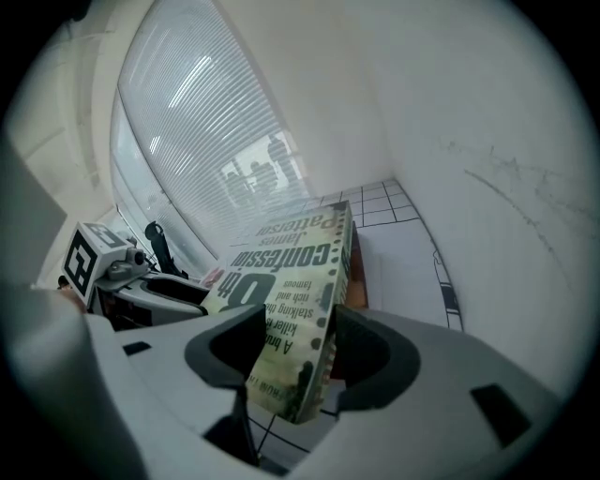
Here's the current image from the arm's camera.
Give the depth of the green book located at (292, 273) relative to the camera. Answer: 12.2 cm
How far does the camera sit from point (187, 135)? Answer: 50.0 cm
Which one's nearer, point (353, 329) or point (319, 269)? Answer: Point (353, 329)
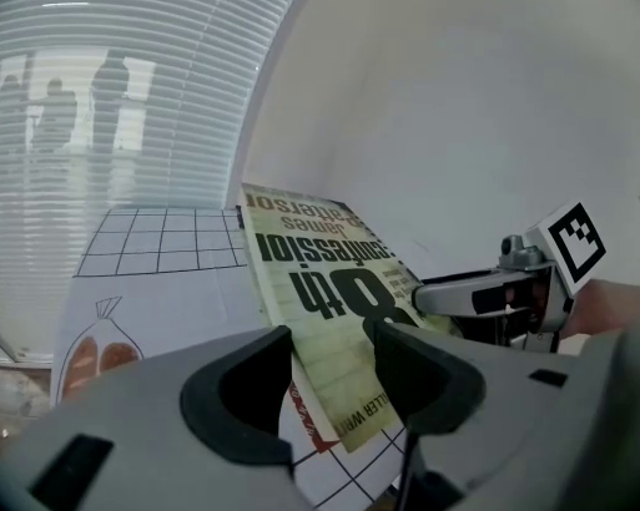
Give the depth of the yellow paperback located at (328, 282) relative to the camera. Answer: 13.3 cm
How far does the camera sit from point (281, 163)? Answer: 47.7 cm
Which one's nearer, point (358, 115) or point (220, 334)? Answer: Point (220, 334)
